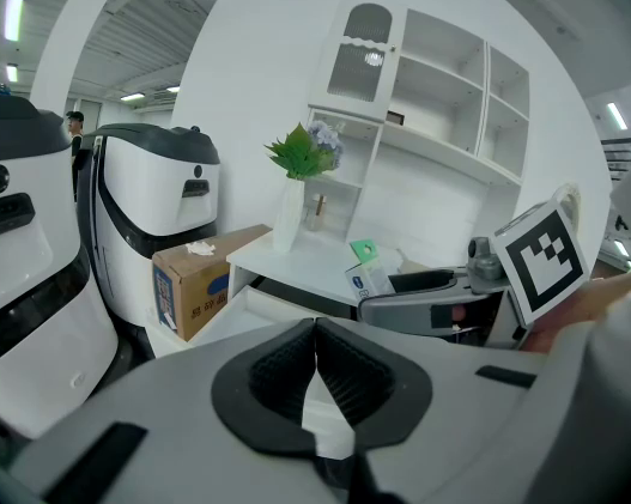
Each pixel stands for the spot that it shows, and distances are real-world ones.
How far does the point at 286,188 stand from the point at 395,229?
678 mm

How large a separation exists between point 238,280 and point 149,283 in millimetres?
425

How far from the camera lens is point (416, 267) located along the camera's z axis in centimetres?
58.1

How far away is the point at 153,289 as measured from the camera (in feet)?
1.53

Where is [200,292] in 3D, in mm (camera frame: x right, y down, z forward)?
(-345, 129, 490)

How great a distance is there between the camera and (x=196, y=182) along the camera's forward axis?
630mm

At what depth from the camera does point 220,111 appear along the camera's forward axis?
81.3cm

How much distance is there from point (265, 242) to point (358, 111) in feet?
1.88

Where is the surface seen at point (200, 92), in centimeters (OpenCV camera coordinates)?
(-74.4, -101.4, 78.2)

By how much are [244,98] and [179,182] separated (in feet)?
2.18

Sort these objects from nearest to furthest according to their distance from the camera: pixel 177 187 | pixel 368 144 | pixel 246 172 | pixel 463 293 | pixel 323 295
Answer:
pixel 463 293 < pixel 323 295 < pixel 177 187 < pixel 368 144 < pixel 246 172

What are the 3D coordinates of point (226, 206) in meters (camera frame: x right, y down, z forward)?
(-0.531, -0.267, 0.991)

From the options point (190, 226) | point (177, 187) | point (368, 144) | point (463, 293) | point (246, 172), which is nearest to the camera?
point (463, 293)

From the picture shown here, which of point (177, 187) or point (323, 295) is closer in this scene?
point (323, 295)

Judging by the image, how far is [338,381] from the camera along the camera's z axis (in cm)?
9.2

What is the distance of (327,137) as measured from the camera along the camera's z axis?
1.358 ft

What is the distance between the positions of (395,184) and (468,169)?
1.238 feet

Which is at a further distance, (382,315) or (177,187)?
(177,187)

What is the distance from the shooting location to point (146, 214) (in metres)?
0.47

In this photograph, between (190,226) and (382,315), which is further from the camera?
(190,226)

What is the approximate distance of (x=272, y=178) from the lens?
89.8cm

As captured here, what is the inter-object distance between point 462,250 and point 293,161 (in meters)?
1.04

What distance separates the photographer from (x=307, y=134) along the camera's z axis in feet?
1.22
